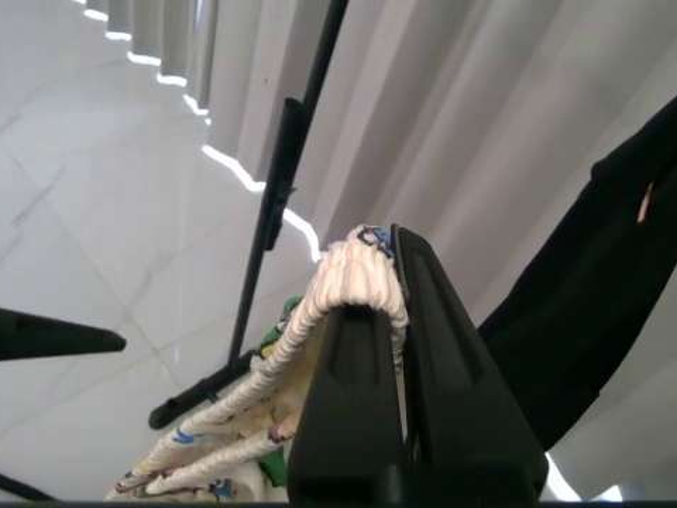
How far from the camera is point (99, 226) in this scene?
1.269m

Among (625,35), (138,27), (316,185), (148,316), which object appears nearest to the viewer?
(625,35)

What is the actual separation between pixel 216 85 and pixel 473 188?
38.86 inches

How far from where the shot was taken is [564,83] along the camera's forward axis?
0.810m

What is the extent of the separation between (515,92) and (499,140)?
0.327 feet

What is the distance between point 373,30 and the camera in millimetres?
1029

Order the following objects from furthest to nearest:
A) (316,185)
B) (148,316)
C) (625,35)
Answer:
1. (316,185)
2. (148,316)
3. (625,35)

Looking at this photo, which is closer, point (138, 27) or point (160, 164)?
point (160, 164)

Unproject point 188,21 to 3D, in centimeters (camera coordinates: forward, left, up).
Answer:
(164.4, 53.8, 83.3)

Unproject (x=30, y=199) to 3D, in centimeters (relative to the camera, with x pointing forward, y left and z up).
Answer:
(126.2, 84.4, 14.9)

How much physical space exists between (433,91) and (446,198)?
0.811ft

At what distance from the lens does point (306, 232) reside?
145.7cm

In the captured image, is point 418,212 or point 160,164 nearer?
point 418,212

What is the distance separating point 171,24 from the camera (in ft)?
5.634

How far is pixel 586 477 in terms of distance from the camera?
1.050 m

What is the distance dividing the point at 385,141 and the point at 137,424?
2.817 ft

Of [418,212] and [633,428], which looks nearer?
[633,428]

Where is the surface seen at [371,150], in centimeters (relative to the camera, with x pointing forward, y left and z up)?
(117.7, -8.6, 26.7)

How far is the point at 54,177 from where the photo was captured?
52.58 inches

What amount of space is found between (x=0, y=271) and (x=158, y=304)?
1.213ft

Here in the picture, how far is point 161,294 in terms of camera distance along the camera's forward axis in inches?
46.66

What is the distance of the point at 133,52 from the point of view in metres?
1.880

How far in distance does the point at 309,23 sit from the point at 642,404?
1.163m
